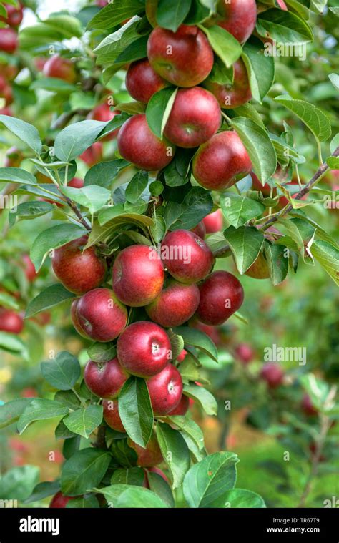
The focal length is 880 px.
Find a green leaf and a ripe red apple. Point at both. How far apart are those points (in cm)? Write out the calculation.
Green leaf: pixel (136, 411), depth ≈ 100.7 cm
Ripe red apple: pixel (180, 55), depth ≈ 92.6 cm
Difference across the image ≈ 38.8 cm
Depth difference = 100.7 - 92.6 = 8.1 cm
Total distance = √(difference across the image² + depth difference²) = √(38.8² + 8.1²) = 39.6 cm
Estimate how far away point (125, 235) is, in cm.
106.9
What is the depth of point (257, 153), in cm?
97.6
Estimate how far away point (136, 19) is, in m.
1.03
